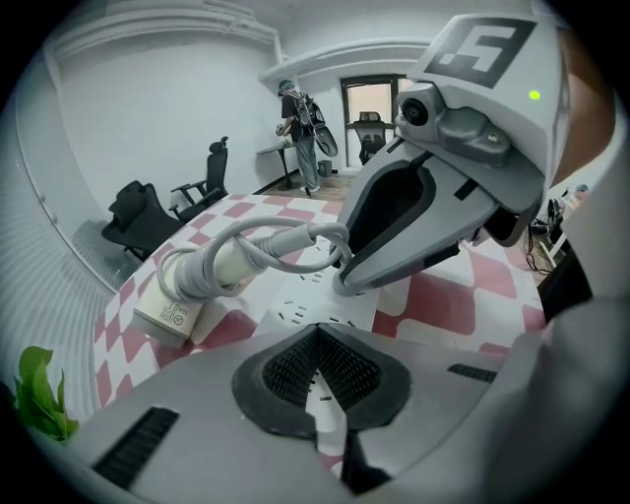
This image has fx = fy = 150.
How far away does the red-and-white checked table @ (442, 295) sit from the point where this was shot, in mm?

Approx. 143 millimetres.

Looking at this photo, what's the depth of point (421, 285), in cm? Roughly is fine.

Approx. 16 centimetres.

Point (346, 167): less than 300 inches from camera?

Yes.

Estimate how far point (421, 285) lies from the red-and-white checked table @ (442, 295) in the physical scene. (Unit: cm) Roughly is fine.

Approx. 3 centimetres.

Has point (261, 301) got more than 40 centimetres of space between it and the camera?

No.

